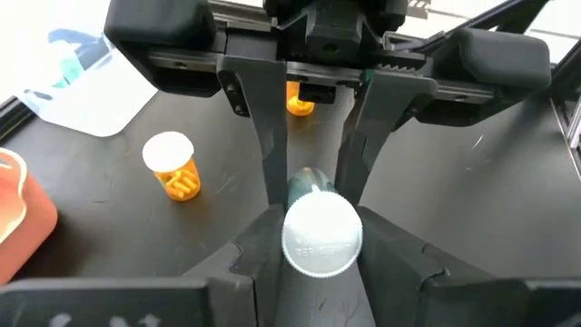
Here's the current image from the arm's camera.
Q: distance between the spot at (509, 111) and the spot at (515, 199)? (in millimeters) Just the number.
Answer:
167
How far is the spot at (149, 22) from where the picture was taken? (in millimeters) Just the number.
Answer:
113
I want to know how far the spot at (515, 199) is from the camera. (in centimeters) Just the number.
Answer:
34.7
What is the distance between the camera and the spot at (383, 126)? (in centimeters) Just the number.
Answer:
13.0
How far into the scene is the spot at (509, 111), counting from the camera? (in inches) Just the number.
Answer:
17.4
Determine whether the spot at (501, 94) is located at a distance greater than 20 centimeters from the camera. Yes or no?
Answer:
No.
